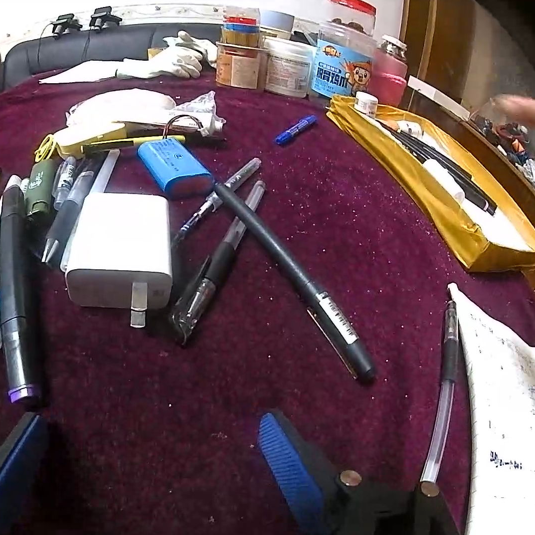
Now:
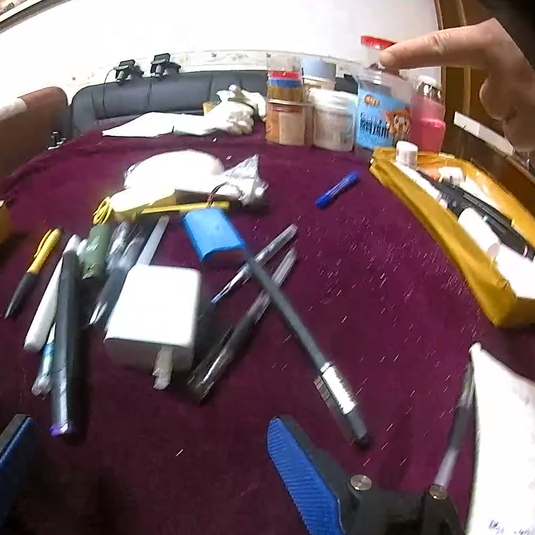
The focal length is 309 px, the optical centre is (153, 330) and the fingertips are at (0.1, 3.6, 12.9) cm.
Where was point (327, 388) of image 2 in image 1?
[324, 319]
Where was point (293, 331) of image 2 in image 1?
[277, 259]
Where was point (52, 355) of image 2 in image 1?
out of view
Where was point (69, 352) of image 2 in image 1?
[19, 299]
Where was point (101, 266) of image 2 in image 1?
[48, 201]
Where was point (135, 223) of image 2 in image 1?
[82, 158]
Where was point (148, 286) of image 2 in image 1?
[110, 209]
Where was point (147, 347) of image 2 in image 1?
[119, 277]
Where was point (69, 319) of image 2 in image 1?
[16, 261]
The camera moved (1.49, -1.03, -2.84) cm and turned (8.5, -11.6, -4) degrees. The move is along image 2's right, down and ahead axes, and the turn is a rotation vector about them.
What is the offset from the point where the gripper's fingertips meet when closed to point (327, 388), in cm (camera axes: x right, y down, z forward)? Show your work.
Match in image 1: (324, 319)
Lens distortion: significant, but it mostly cancels in the depth
Corrected for the turn = (324, 319) rotated by (-8.5, 11.6, 4) degrees = (418, 383)
Shift in x = 418 - 327 = 91 px
Pixels from centre = 418 - 153 = 265 px
Depth = (focal length · move right - pixels from centre · move ahead) / shift = (309 · 1.49 - 265 · (-2.84)) / 91 = (460.41 - (-752.6)) / 91 = 1213.01 / 91 = 13.3 cm
Right of the camera ≈ 8.6 cm
Down from the camera ≈ 2.8 cm
Offset = (right, down, depth) - fingertips = (8.6, 2.8, 13.3) - (0.1, 3.6, 12.9) = (8.5, -0.8, 0.4) cm
Would the fingertips close on that exact spot? no
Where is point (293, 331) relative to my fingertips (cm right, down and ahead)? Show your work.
Match in image 1: (277, 259)
Lens distortion: significant, but it mostly cancels in the depth
Corrected for the turn = (277, 259) rotated by (-8.5, 11.6, 4) degrees = (357, 313)
Shift in x = 357 - 293 = 64 px
Pixels from centre = 357 - 153 = 204 px
Depth = (focal length · move right - pixels from centre · move ahead) / shift = (309 · 1.49 - 204 · (-2.84)) / 64 = (460.41 - (-579.36)) / 64 = 1039.77 / 64 = 16.2 cm
Right of the camera ≈ 7.9 cm
Down from the camera ≈ 0.0 cm
Offset = (right, down, depth) - fingertips = (7.9, 0.0, 16.2) - (0.1, 3.6, 12.9) = (7.8, -3.6, 3.3) cm
Would the fingertips close on that exact spot? no
